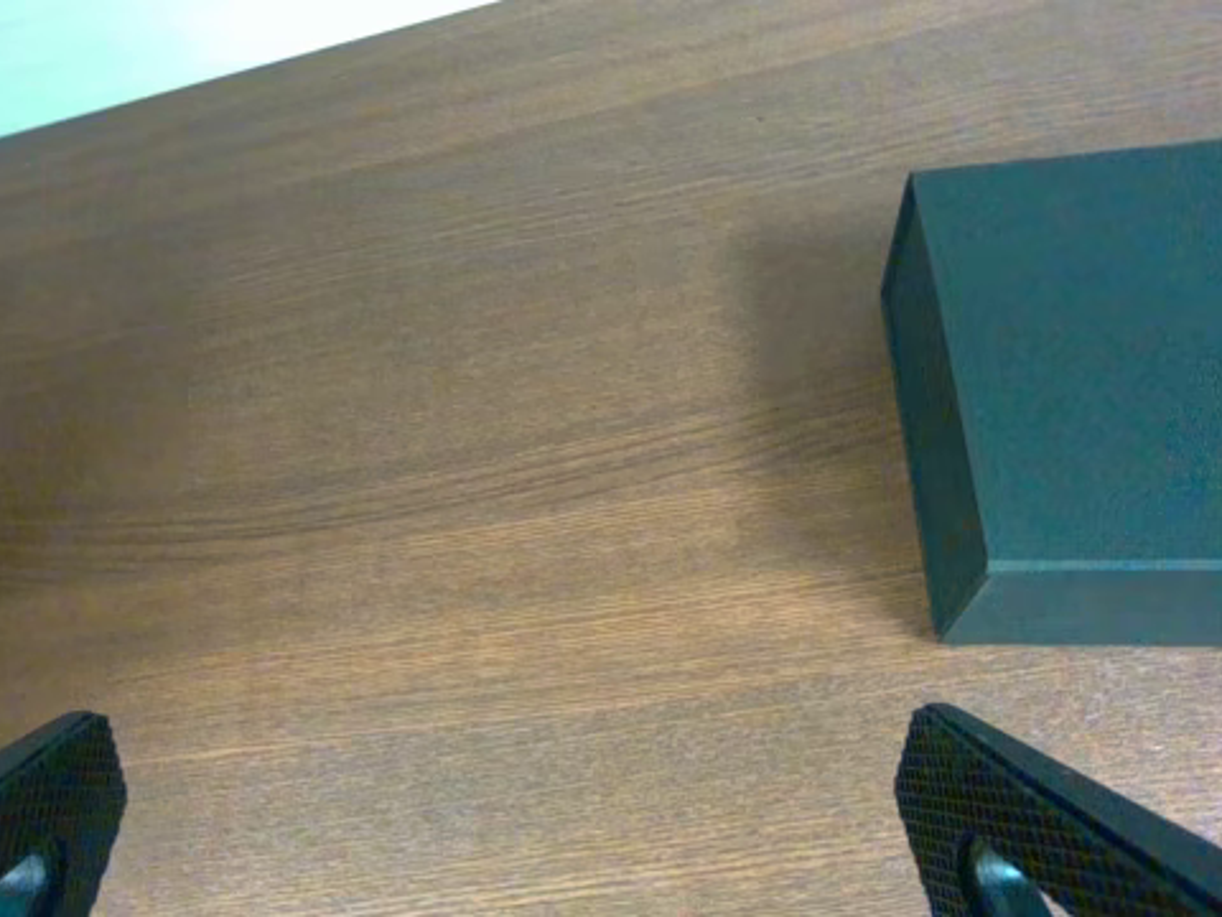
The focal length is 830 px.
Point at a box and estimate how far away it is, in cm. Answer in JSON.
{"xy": [1106, 284], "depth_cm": 30.5}
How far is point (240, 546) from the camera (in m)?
0.436
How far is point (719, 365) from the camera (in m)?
0.424
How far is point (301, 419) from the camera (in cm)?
46.8
